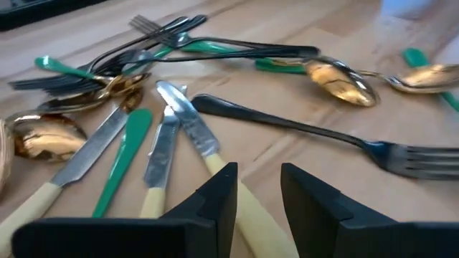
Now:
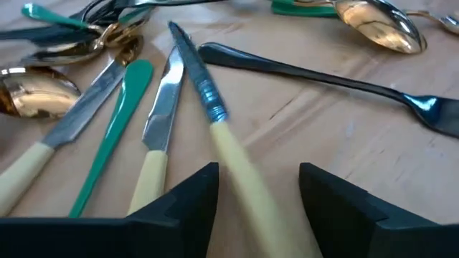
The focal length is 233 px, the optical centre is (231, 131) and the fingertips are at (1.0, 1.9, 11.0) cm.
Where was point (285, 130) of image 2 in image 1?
[267, 170]
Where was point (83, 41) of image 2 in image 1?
[91, 90]
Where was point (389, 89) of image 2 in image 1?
[350, 136]
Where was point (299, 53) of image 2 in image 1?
[277, 104]
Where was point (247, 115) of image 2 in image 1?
[234, 158]
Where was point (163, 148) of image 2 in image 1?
[162, 186]
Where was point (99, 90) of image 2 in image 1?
[104, 134]
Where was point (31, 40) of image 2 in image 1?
[43, 89]
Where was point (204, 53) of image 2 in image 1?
[197, 103]
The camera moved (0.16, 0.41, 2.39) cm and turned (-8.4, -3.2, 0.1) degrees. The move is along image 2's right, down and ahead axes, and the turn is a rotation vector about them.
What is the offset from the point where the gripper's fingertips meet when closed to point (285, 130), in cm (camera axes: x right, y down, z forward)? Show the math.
In image 1: (267, 170)
Lens distortion: small
Corrected for the turn = (267, 170) rotated by (8.4, 3.2, -0.1) degrees = (280, 136)
Parallax in y = 136 - 130 = 6 px, too small to triangulate
Depth: about 12.9 cm
Right of the camera = (x - centre x) * depth / focal length = (285 - 231) * 12.9 / 233 = 3.0 cm
Down from the camera = (y - centre y) * depth / focal length = (130 - 131) * 12.9 / 233 = -0.1 cm
From the fingertips = (right, down, depth) - fingertips = (3.0, -0.1, 12.9) - (1.0, 1.9, 11.0) = (2.0, -2.0, 1.9) cm
Between the fingers? no
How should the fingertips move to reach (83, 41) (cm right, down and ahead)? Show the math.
In image 1: (91, 90)
Lens distortion: small
Corrected for the turn = (91, 90) rotated by (8.4, 3.2, -0.1) degrees = (103, 56)
Parallax in x = 103 - 83 = 20 px
Pixels from centre = 103 - 231 = -128 px
Depth = (focal length * move right - pixels from centre * move ahead) / parallax = (233 * 0.16 - (-128) * 2.39) / 20 = (37.28 - (-305.92)) / 20 = 343.2 / 20 = 17.2 cm
Right of the camera: about -11.1 cm
Down from the camera: about -6.7 cm
From the fingertips = (right, down, depth) - fingertips = (-11.1, -6.7, 17.2) - (1.0, 1.9, 11.0) = (-12.1, -8.6, 6.2) cm
Between the fingers? no
